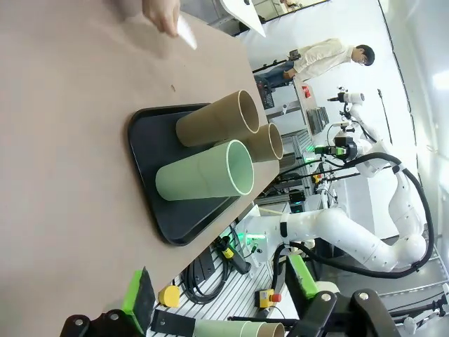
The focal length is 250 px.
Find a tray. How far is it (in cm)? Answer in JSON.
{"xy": [155, 145], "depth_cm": 46.1}
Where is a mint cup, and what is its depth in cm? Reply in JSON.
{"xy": [220, 171], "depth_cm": 35.9}
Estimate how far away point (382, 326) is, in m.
0.067
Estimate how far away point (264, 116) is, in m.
1.043
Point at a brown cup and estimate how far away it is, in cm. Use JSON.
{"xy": [229, 119], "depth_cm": 44.5}
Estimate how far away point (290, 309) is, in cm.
111.1
